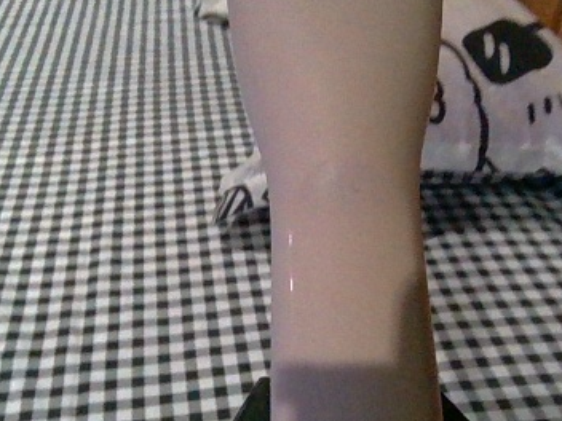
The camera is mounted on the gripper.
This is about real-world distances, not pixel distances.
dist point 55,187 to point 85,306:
7.5in
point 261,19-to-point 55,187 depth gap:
22.9in
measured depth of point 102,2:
42.2in
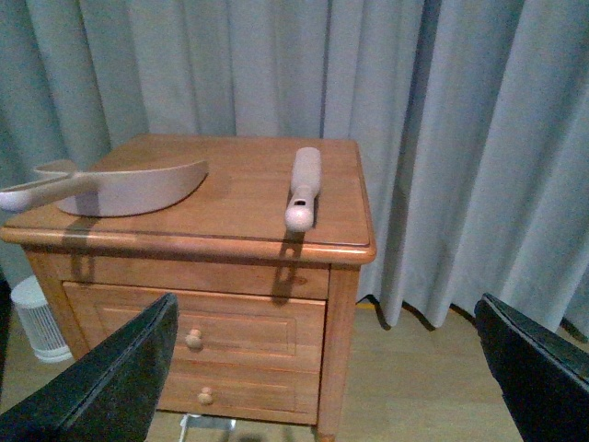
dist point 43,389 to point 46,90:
35.5in
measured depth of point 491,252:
35.3in
